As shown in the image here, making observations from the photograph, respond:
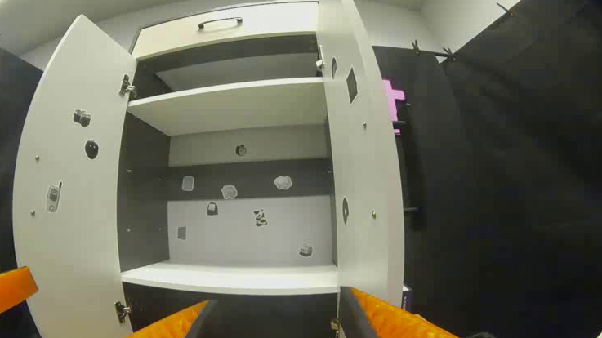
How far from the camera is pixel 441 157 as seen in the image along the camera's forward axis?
1007mm

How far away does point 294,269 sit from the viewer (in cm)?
65.6

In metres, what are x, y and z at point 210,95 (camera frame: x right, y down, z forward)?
(-0.202, -0.193, 0.551)

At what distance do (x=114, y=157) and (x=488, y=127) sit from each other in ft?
4.381

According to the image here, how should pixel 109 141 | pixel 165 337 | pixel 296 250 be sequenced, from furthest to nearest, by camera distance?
pixel 296 250
pixel 109 141
pixel 165 337

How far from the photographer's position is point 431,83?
1.103 meters

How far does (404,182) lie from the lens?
994 mm

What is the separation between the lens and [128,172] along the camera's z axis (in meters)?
0.544

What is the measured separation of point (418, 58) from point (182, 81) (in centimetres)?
112.8

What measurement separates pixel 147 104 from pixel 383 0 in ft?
7.127

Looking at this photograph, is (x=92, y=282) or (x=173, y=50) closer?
(x=92, y=282)

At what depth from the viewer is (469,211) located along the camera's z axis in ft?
3.071

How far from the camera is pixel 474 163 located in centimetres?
98.0

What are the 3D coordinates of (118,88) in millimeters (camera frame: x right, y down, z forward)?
(-419, -226, 476)

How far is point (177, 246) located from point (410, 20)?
2229mm

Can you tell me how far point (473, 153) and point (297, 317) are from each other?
3.417 ft

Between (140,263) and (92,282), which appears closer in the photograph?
(92,282)

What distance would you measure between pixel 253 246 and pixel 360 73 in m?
0.656

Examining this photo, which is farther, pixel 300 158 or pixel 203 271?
pixel 300 158

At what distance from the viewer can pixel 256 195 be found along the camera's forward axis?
2.588ft

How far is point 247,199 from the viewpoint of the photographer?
78.5 cm

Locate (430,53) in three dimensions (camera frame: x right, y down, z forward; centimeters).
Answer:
(70.8, -70.9, 115.6)

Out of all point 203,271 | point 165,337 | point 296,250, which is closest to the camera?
point 165,337
